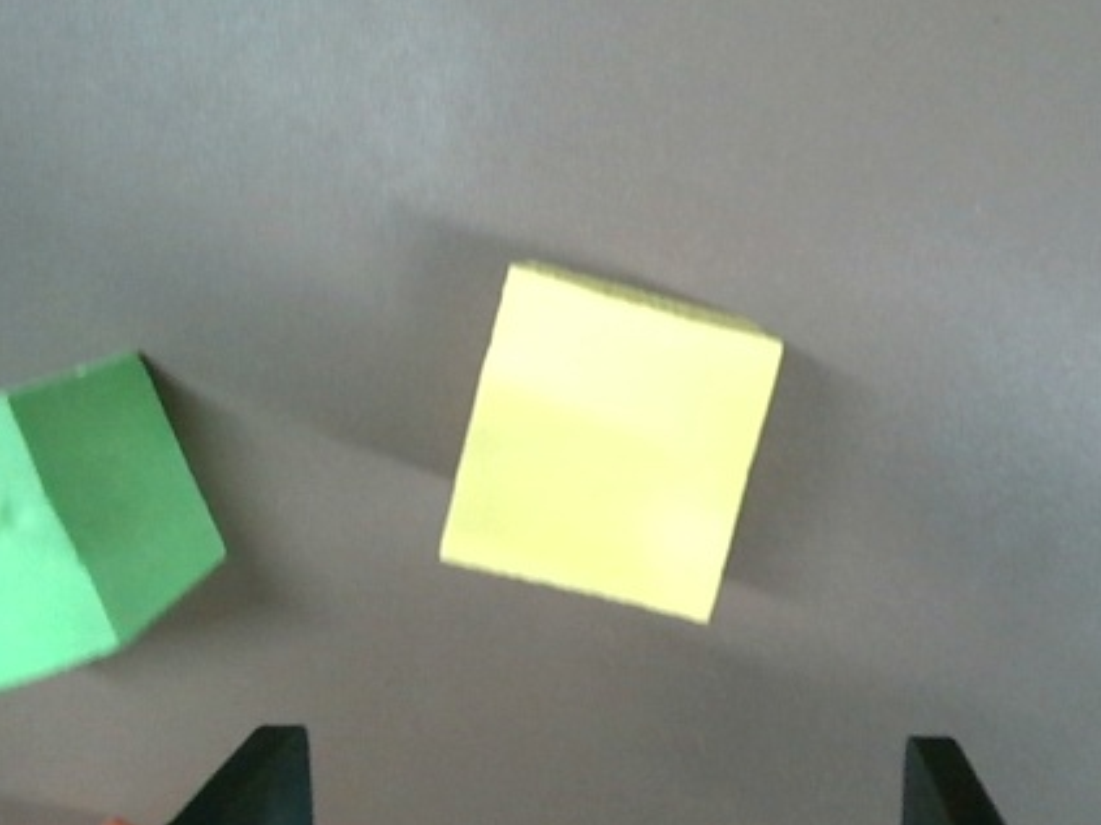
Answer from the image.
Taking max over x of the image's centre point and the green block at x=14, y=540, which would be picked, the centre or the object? the centre
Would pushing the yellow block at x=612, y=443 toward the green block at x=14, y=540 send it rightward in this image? no
